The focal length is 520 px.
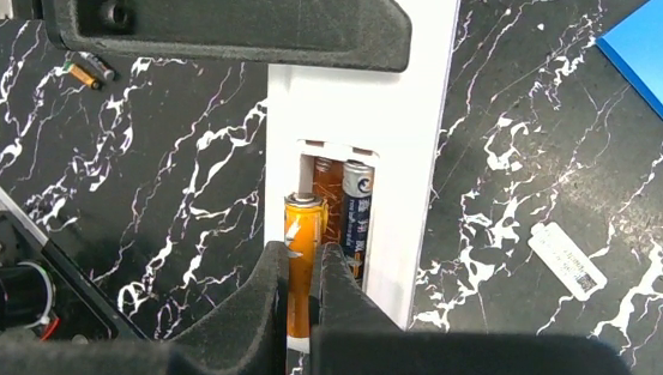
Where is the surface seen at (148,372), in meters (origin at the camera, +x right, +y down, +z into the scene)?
(-0.014, 0.014, 0.038)

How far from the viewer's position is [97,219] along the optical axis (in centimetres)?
51.1

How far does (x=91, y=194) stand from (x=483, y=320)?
1.265ft

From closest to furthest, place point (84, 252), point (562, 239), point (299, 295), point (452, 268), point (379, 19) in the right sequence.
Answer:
point (379, 19), point (299, 295), point (562, 239), point (452, 268), point (84, 252)

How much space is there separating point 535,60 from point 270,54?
0.311 m

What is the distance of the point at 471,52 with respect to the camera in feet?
1.299

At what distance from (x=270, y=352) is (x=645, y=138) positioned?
0.358 meters

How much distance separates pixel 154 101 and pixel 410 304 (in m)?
0.405

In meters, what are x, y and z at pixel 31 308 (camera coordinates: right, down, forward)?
(-0.283, 0.115, 0.487)

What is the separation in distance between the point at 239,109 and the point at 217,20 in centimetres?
34.1

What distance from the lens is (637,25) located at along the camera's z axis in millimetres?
340

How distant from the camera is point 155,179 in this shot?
489mm

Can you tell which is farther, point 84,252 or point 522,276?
point 84,252

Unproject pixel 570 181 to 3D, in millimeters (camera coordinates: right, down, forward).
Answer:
(170, -4, 369)

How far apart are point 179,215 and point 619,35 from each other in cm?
38.0

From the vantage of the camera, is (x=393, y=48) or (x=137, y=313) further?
(x=137, y=313)

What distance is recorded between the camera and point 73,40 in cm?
12.3

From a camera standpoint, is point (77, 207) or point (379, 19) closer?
point (379, 19)

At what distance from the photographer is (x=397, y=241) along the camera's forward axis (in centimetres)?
14.6

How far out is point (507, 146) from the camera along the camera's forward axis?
384mm

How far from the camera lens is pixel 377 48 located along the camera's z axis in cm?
11.9

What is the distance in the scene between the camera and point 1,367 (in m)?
0.032

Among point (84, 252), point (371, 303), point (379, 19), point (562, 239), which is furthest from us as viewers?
point (84, 252)
